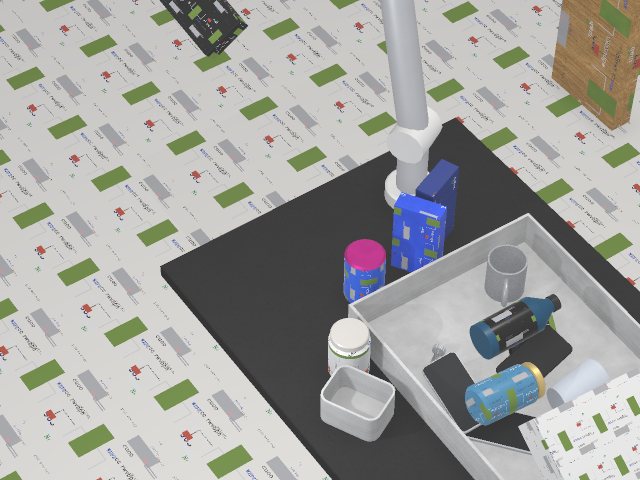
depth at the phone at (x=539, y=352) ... 315 centimeters.
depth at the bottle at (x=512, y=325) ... 311 centimeters.
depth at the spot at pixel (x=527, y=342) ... 315 centimeters.
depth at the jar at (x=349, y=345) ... 308 centimeters.
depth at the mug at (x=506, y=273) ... 331 centimeters.
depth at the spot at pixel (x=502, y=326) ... 310 centimeters.
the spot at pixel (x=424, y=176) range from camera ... 338 centimeters.
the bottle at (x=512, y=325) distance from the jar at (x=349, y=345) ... 28 centimeters.
